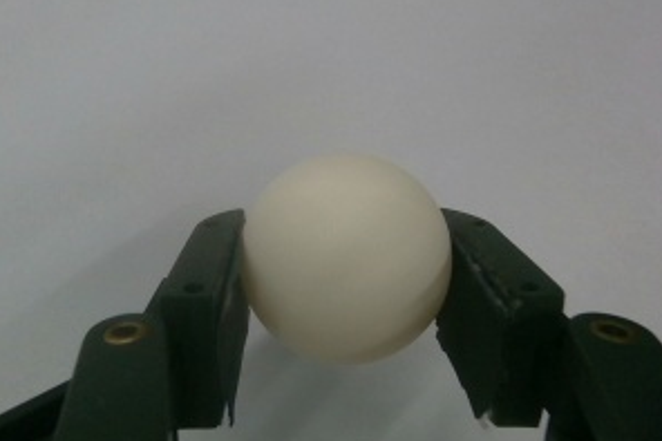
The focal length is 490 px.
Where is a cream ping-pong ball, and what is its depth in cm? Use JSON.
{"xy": [347, 236], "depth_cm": 7.2}
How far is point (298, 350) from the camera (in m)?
0.086
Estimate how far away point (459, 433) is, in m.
0.127
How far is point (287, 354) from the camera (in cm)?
13.4
